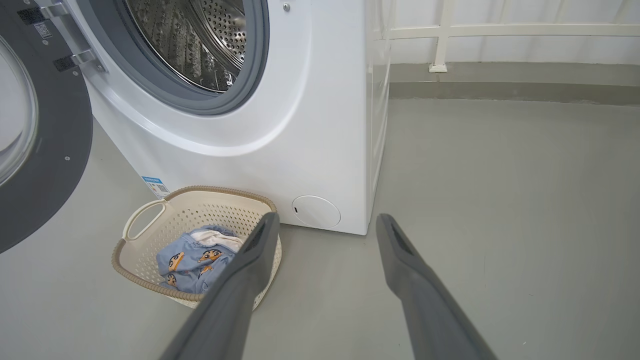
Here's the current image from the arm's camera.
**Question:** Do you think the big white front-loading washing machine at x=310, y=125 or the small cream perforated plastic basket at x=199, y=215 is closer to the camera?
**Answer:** the big white front-loading washing machine

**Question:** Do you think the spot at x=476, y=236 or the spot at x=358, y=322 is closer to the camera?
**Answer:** the spot at x=358, y=322

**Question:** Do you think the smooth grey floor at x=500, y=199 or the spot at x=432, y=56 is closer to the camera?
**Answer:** the smooth grey floor at x=500, y=199

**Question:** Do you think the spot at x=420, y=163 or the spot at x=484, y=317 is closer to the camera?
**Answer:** the spot at x=484, y=317

